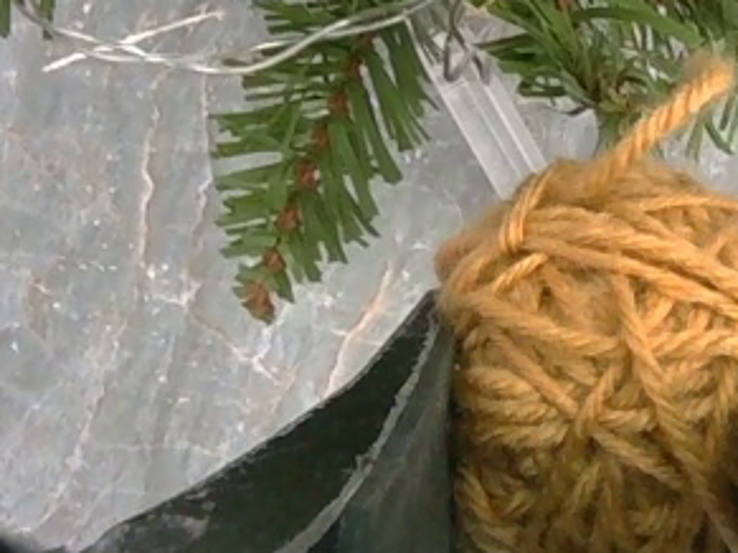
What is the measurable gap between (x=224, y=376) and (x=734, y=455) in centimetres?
34.9

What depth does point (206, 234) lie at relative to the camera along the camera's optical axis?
0.45m

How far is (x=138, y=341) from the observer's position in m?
0.45

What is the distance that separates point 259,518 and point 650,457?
0.150 feet

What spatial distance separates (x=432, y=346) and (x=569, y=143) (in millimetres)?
300

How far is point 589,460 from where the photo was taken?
0.373ft

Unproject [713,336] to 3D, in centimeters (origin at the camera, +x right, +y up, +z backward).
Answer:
(3.6, -0.6, -11.1)

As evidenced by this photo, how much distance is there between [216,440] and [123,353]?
48 mm

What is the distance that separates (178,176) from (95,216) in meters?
0.03

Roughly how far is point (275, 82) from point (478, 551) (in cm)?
12.0

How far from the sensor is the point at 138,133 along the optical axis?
17.60 inches

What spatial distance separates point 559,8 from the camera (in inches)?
5.41

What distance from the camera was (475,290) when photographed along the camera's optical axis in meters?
0.12

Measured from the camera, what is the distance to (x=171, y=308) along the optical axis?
1.473 ft

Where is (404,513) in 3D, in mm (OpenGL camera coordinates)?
(3, -18, -89)

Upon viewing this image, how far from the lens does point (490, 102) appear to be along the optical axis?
0.41 meters

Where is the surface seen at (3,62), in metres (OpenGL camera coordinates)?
(-0.133, 0.082, -0.454)

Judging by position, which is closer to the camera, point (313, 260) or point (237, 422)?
point (313, 260)

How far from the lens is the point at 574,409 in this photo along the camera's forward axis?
112mm
